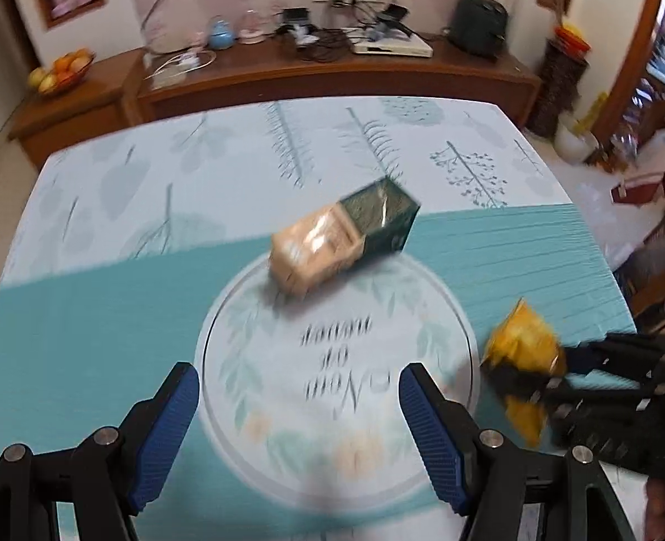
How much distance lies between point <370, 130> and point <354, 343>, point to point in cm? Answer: 24.9 cm
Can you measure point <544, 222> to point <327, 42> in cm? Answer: 121.8 cm
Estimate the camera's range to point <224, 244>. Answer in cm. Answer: 27.2 cm
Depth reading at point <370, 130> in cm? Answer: 36.8 cm
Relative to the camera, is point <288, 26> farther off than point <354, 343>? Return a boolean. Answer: true
